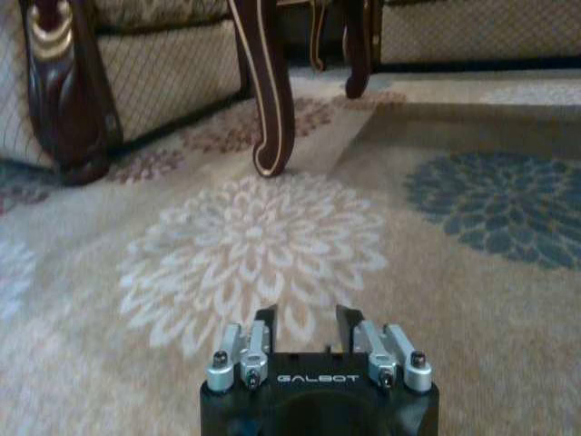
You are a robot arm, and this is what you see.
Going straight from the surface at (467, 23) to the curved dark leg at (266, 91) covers 1331 millimeters.
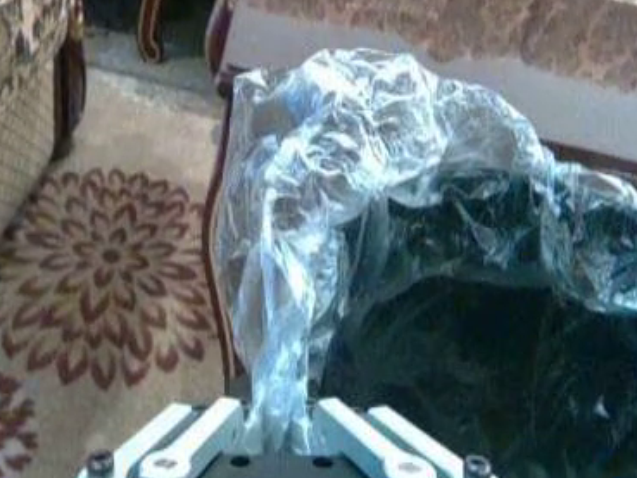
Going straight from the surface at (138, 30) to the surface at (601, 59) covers 1392 millimeters.
